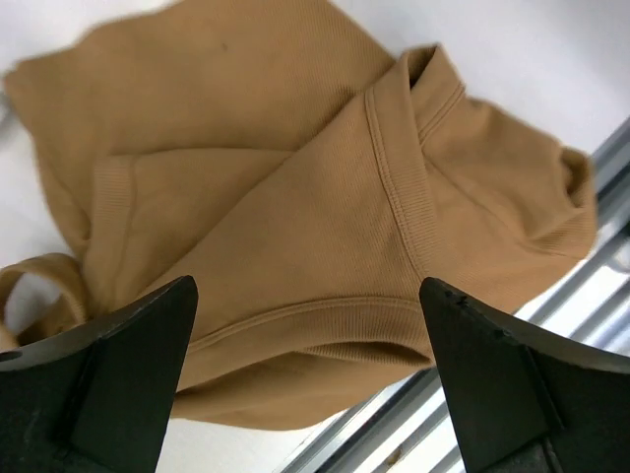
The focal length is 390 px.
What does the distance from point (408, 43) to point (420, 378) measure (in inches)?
8.15

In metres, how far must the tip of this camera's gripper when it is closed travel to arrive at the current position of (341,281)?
0.056

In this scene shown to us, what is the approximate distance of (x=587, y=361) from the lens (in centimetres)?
7.2

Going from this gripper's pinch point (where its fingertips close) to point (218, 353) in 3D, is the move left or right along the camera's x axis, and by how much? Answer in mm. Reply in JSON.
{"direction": "left", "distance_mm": 50}

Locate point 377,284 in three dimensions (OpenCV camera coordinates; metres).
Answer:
(0.032, 0.023, 0.202)

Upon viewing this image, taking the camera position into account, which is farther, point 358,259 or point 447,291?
point 358,259

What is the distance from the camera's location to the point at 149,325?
10.9cm

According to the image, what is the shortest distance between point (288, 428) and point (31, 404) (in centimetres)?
20.2

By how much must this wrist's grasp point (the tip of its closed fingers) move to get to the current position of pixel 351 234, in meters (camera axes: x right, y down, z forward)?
(0.020, -0.022, 0.050)

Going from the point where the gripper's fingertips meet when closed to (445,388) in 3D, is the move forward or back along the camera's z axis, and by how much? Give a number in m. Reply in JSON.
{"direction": "back", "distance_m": 0.020}

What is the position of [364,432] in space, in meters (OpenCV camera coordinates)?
(0.032, 0.126, 0.250)

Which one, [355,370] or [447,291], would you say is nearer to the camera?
[447,291]

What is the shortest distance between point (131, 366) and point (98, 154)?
15.9cm

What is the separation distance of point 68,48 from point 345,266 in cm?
19.6

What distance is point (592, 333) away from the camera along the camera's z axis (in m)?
0.249

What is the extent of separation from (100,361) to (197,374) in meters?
0.128

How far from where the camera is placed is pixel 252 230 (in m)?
0.197

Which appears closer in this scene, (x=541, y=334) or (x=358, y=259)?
(x=541, y=334)

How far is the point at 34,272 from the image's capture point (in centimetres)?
20.2

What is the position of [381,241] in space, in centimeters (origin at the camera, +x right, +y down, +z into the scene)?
(3.4, 0.1, 19.9)

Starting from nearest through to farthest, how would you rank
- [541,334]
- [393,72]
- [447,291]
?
[541,334] → [447,291] → [393,72]

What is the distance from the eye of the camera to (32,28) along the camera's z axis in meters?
0.212

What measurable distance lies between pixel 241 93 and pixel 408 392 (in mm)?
212

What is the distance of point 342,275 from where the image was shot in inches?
7.97

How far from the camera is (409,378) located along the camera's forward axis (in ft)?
0.817

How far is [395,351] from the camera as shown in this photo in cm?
20.9

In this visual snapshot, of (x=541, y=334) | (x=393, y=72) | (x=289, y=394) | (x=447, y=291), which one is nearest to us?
(x=541, y=334)
